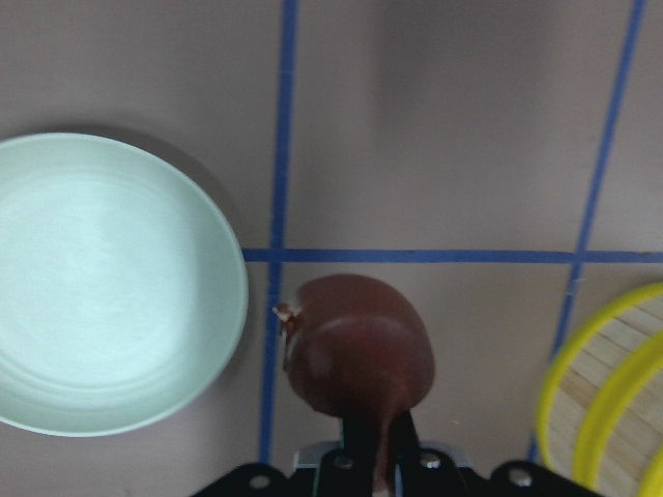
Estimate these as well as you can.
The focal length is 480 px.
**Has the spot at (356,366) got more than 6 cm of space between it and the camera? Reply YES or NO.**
YES

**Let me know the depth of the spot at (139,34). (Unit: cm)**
approx. 28.4 cm

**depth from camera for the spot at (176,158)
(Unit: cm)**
approx. 30.8 cm

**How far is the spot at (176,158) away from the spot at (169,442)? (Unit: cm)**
approx. 21.4 cm

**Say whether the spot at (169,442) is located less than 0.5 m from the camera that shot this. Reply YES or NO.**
YES

